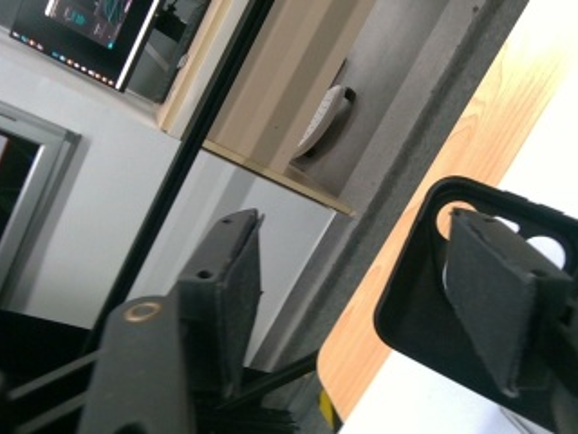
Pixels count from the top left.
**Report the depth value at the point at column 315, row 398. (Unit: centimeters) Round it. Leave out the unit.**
136

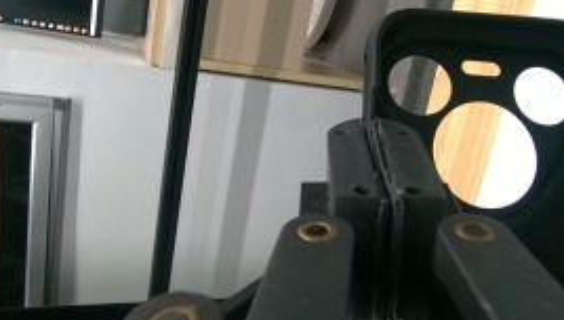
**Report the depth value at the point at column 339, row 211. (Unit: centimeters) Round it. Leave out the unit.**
8

